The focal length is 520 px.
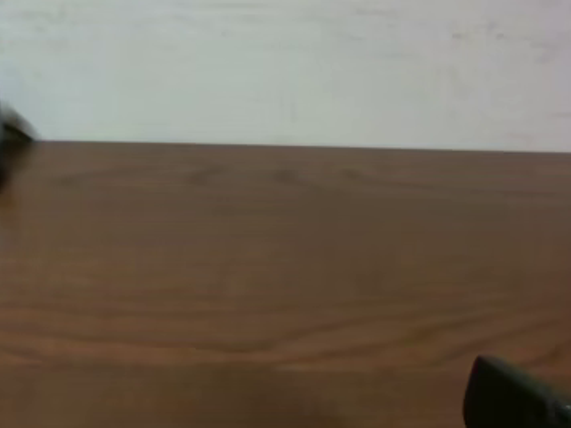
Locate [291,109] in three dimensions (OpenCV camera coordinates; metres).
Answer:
(0.003, -0.117, 0.596)

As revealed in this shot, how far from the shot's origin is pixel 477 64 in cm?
60.6

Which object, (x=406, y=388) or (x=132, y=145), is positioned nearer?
(x=406, y=388)

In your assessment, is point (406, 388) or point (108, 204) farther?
point (108, 204)

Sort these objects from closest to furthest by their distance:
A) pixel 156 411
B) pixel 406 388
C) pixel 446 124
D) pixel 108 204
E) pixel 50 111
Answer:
pixel 156 411
pixel 406 388
pixel 108 204
pixel 50 111
pixel 446 124

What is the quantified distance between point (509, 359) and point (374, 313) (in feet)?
0.275

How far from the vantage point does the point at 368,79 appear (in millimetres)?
594

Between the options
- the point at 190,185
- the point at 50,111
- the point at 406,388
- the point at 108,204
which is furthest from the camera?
the point at 50,111

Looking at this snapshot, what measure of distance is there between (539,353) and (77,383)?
0.288 metres

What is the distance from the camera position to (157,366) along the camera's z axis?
0.304m

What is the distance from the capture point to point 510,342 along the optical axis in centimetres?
36.6

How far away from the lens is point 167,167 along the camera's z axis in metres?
0.538

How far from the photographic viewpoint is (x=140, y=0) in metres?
0.514

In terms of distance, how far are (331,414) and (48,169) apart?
1.241 ft

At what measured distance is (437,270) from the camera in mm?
430

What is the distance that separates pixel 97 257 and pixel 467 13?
0.449 meters

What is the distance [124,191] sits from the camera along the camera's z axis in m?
0.484

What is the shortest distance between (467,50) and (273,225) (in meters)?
0.304

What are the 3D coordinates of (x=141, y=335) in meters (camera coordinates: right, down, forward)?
(-0.092, 0.078, 0.323)

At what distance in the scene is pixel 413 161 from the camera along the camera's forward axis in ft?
2.002

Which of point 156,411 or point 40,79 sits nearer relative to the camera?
point 156,411

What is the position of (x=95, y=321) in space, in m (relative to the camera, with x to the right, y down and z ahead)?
(-0.126, 0.072, 0.328)

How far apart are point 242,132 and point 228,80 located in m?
0.062
